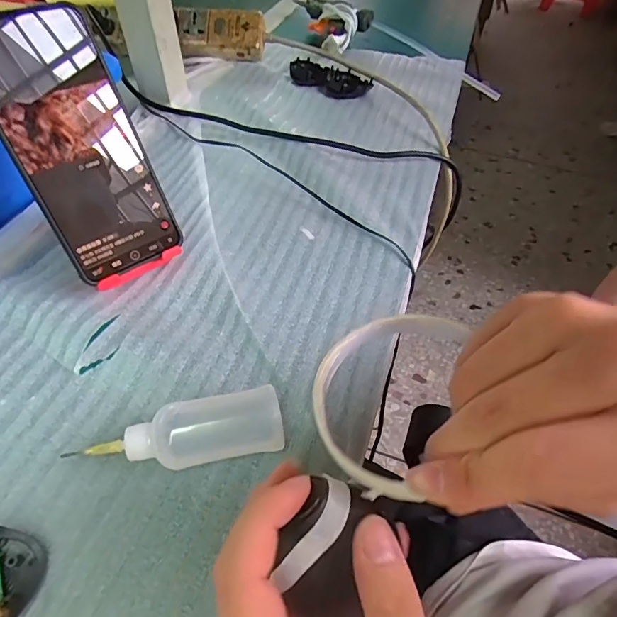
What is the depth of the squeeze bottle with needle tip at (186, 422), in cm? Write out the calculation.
Endpoints: (61, 457), (280, 414)
Actual size ≈ 12.8 cm
Apparent size = √((280 - 61)² + (457 - 414)²) = 223 px
Focal length ≈ 430 px
Distance from the camera = focal length × actual size / apparent size = 430 × 12.8 / 223 = 24.7 cm
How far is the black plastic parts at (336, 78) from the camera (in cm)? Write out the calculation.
Endpoints: (289, 66), (371, 88)
Actual size ≈ 11.1 cm
Apparent size = √((371 - 289)² + (88 - 66)²) = 85 px
Distance from the camera = focal length × actual size / apparent size = 430 × 11.1 / 85 = 56.2 cm
